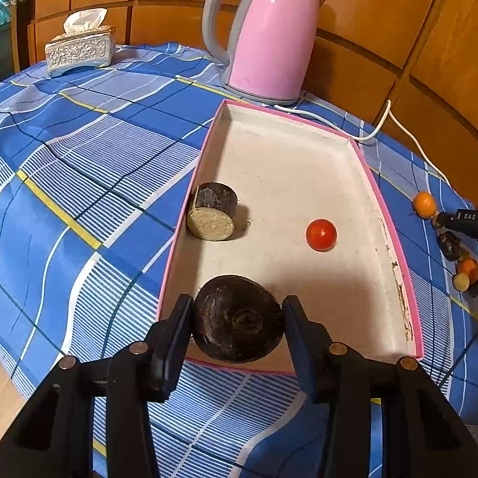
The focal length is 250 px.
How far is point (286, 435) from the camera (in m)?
0.130
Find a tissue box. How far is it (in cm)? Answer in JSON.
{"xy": [80, 50], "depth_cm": 35.8}
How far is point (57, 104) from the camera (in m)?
0.284
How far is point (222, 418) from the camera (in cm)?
14.0
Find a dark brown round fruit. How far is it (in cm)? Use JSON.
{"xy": [237, 327], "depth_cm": 9.7}
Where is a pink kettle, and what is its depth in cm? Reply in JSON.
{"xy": [271, 40], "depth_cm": 28.6}
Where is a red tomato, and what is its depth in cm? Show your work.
Pixel: (320, 235)
Opposite edges: (321, 219), (321, 252)
Size in pixels = 252 − 219 = 33 px
True size ≈ 2.7 cm
Depth = focal length × true size / size in pixels = 250 × 2.7 / 33 = 20.5 cm
